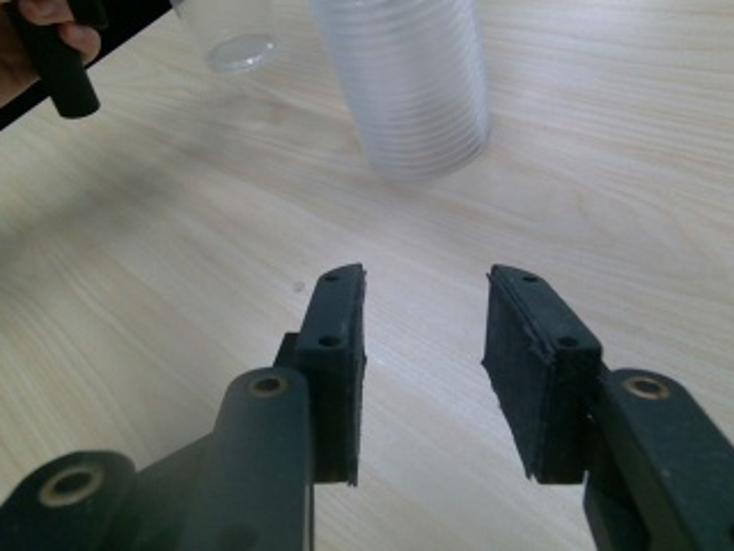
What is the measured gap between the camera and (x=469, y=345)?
0.192 meters

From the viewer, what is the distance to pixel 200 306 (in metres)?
0.249

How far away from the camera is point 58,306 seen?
283 millimetres

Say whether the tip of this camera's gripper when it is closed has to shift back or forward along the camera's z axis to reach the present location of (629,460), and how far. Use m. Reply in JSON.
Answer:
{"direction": "back", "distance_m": 0.052}

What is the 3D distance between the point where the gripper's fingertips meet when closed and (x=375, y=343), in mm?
96

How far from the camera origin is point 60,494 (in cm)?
5.5

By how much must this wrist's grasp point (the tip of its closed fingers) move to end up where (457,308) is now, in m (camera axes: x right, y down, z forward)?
(0.025, 0.007, 0.091)

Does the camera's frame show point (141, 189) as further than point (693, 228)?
Yes

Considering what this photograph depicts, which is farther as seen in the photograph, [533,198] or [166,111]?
[166,111]

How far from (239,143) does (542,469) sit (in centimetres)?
29.7

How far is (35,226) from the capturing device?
34.5cm

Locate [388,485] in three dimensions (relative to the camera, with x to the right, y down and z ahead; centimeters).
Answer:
(0.8, 7.2, 17.0)

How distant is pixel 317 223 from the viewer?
0.850 feet

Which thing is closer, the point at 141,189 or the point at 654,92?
the point at 654,92

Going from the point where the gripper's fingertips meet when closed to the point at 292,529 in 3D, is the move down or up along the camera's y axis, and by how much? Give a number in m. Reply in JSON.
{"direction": "down", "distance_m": 0.018}

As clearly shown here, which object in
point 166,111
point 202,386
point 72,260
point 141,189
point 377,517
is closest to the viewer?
point 377,517

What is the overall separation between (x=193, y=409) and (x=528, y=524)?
0.140 m

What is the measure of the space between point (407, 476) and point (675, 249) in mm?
133

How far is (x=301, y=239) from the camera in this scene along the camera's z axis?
0.255 m

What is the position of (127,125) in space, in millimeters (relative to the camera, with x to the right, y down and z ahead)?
(-187, -118, 395)

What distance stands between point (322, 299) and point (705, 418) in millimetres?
60

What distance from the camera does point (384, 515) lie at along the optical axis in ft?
0.540

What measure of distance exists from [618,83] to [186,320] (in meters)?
0.250

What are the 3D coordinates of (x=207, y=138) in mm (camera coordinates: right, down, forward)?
(-109, -94, 345)

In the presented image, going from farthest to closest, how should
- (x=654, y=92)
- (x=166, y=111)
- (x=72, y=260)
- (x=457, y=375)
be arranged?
(x=166, y=111)
(x=72, y=260)
(x=654, y=92)
(x=457, y=375)

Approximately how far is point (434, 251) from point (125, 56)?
42.4cm

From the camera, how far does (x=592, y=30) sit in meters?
0.286
